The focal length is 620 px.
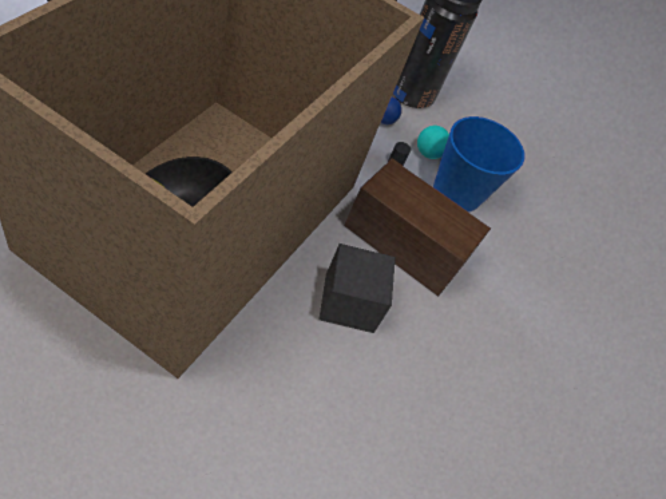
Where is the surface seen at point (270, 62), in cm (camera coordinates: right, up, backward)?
(-6.5, 19.3, -64.4)

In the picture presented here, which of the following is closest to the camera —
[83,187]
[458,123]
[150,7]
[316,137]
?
[83,187]

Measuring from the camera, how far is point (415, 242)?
0.62 m

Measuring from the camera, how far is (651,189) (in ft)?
2.73

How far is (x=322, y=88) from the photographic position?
62.9cm

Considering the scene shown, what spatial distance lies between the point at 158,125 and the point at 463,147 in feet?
1.13

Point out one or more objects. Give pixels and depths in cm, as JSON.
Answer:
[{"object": "cup", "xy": [483, 151], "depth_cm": 72.8}, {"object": "jar", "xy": [437, 39], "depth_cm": 72.6}, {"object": "block", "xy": [415, 226], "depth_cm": 60.5}, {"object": "cube", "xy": [357, 288], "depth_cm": 55.9}]

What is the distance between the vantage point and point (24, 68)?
1.430ft

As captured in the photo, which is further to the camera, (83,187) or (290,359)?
(290,359)

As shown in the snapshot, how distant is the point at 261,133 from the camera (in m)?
0.72

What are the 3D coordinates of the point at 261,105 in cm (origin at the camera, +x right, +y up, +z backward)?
(-8.0, 16.0, -69.0)

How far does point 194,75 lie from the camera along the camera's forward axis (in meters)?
0.65

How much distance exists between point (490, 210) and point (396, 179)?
0.16m

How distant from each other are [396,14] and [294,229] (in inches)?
8.11

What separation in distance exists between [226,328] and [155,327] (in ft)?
0.31

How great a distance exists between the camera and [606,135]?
2.881 ft

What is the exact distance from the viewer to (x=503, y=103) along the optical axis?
865mm
